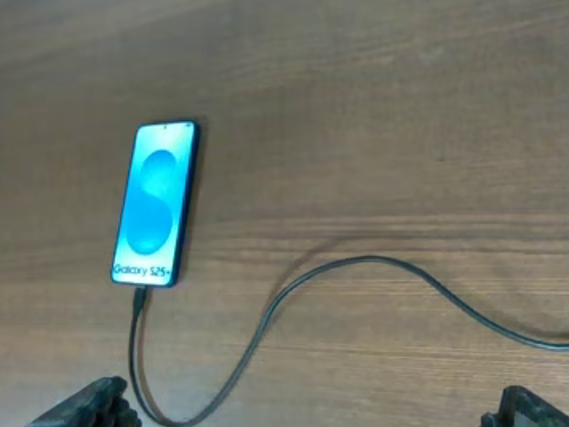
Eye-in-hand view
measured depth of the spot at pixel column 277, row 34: 50cm
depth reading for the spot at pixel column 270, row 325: 43cm
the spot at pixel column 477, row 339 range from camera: 35cm
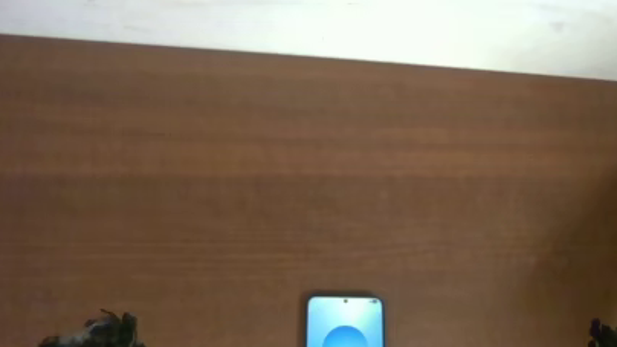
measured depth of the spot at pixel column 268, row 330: 47cm
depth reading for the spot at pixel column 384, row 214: 53cm
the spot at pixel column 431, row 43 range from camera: 58cm
